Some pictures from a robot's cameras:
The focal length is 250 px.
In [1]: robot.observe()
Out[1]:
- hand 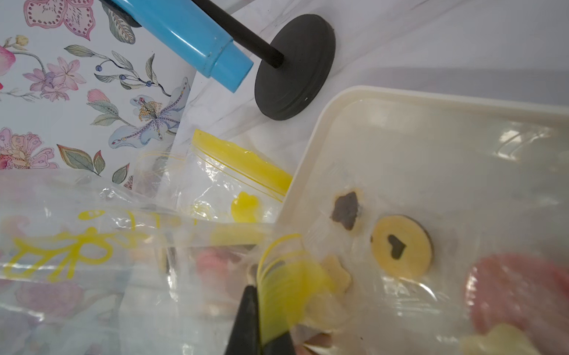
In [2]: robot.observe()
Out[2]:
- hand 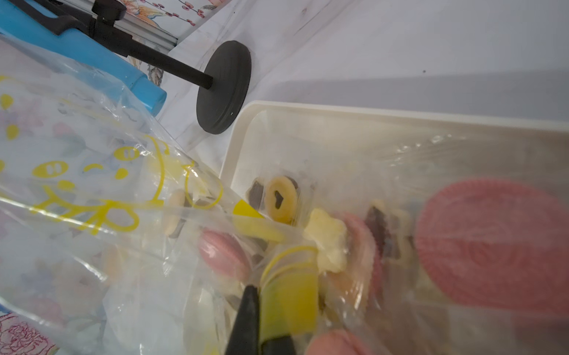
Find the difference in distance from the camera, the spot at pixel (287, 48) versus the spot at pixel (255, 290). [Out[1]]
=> The additional distance from the camera to the spot at pixel (287, 48), beyond the spot at pixel (255, 290), is 17.4 centimeters.
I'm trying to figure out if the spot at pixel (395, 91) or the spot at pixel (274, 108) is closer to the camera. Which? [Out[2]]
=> Of the spot at pixel (395, 91) and the spot at pixel (274, 108), nearest the camera position is the spot at pixel (395, 91).
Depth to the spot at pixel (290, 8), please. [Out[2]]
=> The estimated depth of the spot at pixel (290, 8) from the camera is 22.8 centimeters.
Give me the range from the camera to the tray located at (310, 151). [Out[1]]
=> From the lens, the tray located at (310, 151) is about 20.8 centimeters away.
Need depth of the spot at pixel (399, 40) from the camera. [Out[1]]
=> The estimated depth of the spot at pixel (399, 40) from the camera is 18.9 centimeters.
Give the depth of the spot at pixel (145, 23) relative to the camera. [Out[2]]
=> The distance between the lens and the spot at pixel (145, 23) is 53.3 centimeters.
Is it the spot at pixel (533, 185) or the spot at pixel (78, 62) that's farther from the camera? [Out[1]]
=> Of the two, the spot at pixel (533, 185) and the spot at pixel (78, 62), the farther is the spot at pixel (78, 62).
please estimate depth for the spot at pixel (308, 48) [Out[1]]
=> Relative to the camera, the spot at pixel (308, 48) sits at a depth of 24.1 centimeters.
